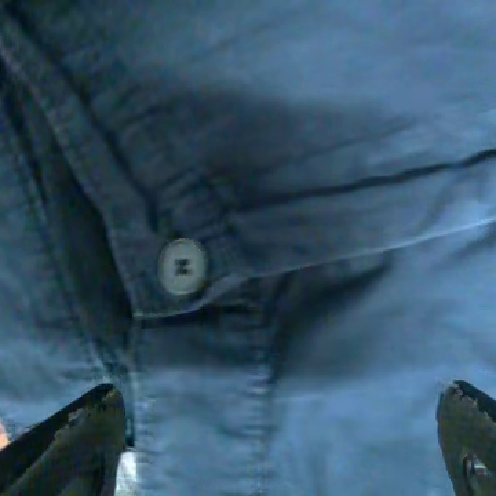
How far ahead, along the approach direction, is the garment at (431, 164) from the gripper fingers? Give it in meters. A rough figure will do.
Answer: 0.07
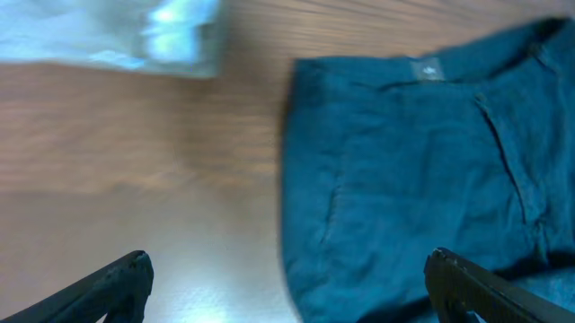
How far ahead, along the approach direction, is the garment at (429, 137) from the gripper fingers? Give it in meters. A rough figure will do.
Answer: 0.25
